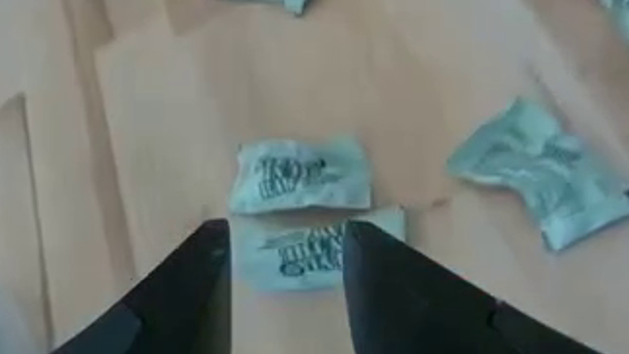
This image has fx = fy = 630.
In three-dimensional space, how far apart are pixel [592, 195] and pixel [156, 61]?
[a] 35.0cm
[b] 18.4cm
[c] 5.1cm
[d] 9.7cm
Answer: [b]
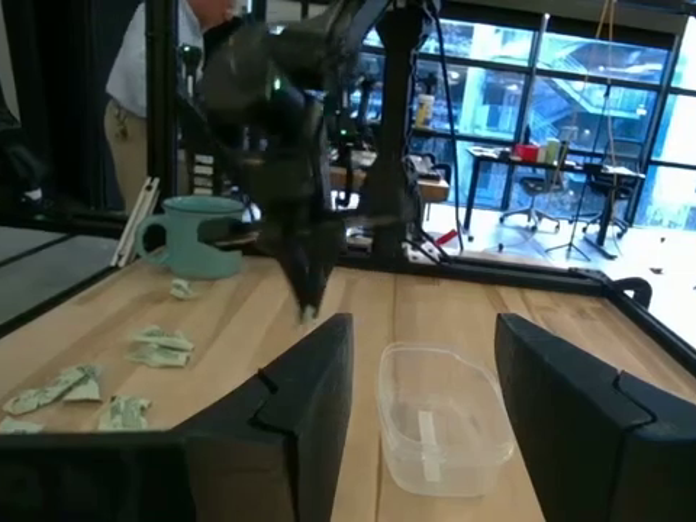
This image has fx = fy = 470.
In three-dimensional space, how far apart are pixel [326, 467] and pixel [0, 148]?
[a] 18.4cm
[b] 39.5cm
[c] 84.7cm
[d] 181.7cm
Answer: [c]
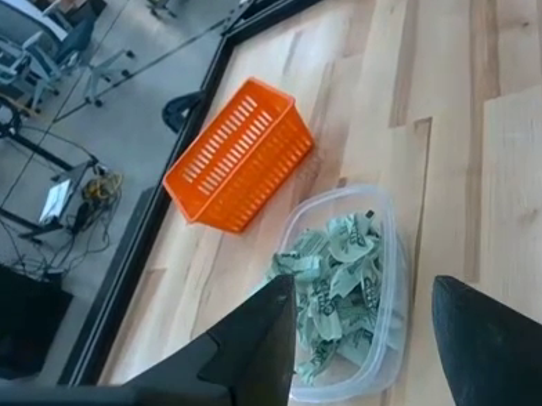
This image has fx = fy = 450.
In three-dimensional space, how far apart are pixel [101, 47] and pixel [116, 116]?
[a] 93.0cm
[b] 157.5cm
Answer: [b]
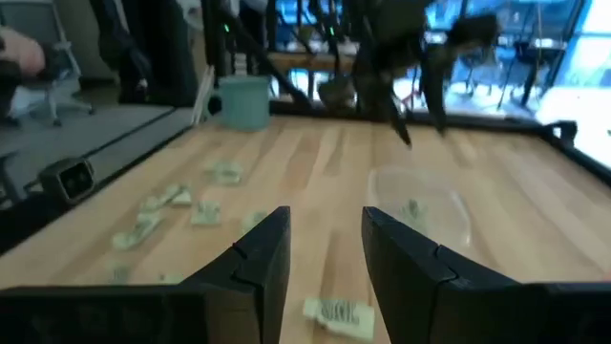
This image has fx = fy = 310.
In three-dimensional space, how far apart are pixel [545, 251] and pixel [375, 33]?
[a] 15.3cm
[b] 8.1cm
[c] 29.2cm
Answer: [c]
